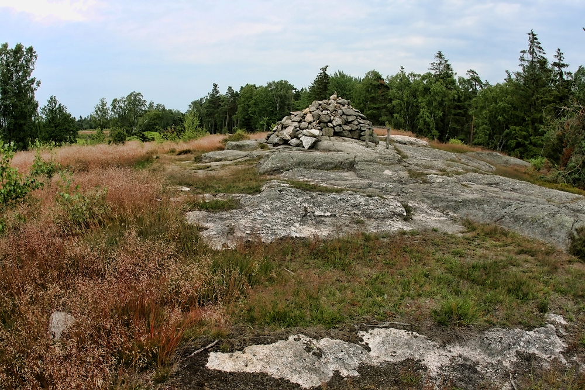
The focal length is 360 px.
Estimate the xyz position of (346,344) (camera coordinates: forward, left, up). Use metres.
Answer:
(4.01, -0.59, -1.65)

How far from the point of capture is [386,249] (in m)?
6.61

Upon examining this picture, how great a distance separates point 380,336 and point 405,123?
5010cm

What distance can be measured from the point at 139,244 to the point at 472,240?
621cm

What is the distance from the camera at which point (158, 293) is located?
384 centimetres

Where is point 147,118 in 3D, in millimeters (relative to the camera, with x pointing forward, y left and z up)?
(75312, 29997, 15877)

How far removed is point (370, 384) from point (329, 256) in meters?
2.86

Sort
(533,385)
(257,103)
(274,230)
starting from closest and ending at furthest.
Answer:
(533,385) < (274,230) < (257,103)

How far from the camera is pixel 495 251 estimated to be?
22.4 feet

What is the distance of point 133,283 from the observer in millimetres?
3730

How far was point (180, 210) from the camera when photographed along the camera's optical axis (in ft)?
24.3

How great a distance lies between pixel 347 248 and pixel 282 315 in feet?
8.19

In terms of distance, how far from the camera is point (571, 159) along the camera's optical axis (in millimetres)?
17375

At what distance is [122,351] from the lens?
3.24m

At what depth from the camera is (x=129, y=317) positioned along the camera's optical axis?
3.60 m

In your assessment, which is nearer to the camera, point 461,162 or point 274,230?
point 274,230

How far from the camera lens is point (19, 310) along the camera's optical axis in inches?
139

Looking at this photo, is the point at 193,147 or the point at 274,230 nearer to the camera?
the point at 274,230

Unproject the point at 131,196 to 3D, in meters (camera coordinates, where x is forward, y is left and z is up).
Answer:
(6.97, 3.08, -0.03)

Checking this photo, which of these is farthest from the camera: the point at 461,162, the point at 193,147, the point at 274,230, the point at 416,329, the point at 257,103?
the point at 257,103

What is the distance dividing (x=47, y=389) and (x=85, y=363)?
29cm

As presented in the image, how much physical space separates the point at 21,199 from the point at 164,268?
12.4ft

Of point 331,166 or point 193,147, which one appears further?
point 193,147
